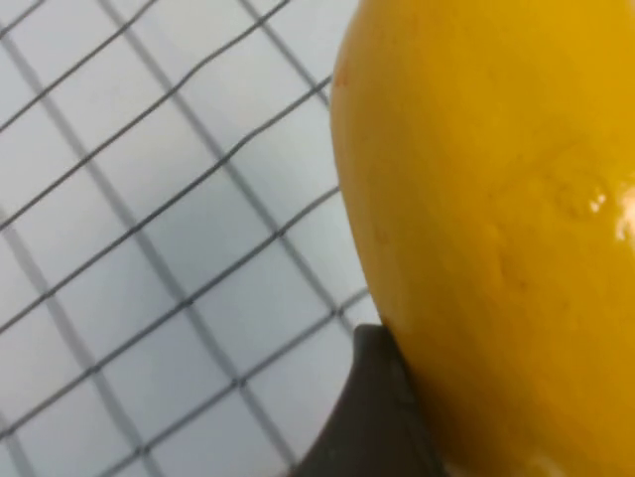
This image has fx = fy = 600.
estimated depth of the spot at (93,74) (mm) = 271
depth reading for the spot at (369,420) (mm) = 80
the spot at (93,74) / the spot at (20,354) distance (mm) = 127
